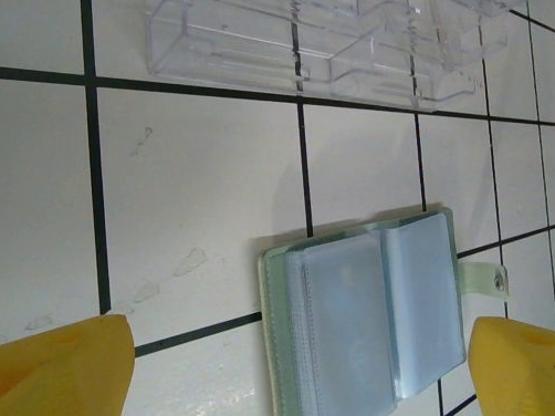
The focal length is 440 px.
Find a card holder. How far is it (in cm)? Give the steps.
Location: (367, 320)
Edge pixels: (367, 224), (400, 400)
Apparent span = sqrt((400 - 367)^2 + (400 - 224)^2) = 179 px
Physical span ≈ 9.9 cm
Distance = focal length * physical span / apparent span = 440 * 9.9 / 179 = 24.3 cm
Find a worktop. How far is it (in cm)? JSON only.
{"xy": [196, 187], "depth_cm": 18.0}
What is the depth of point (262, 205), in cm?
20.1
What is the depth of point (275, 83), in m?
0.211
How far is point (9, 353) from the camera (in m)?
0.073
